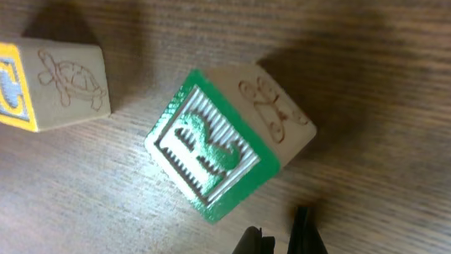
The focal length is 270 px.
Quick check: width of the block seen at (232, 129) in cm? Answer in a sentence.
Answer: The width of the block seen at (232, 129) is 4.0 cm.
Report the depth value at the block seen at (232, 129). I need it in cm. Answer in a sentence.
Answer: From the lens, the block seen at (232, 129) is about 6.1 cm away.
